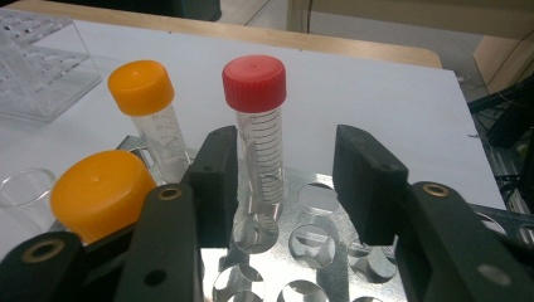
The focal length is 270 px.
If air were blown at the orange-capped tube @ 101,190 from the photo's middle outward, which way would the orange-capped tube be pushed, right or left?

left

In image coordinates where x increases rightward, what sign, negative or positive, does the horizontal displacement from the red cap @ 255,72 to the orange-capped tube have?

negative

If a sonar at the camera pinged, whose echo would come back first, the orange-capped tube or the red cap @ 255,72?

the orange-capped tube

